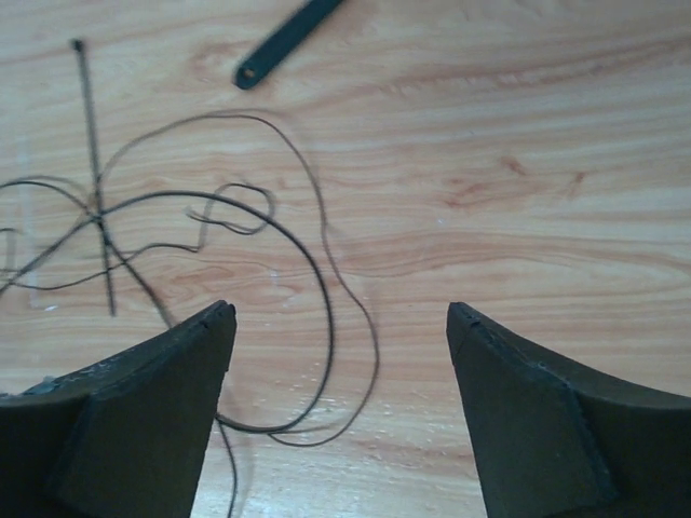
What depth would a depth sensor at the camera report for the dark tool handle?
31 centimetres.
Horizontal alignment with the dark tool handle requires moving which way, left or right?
Left.
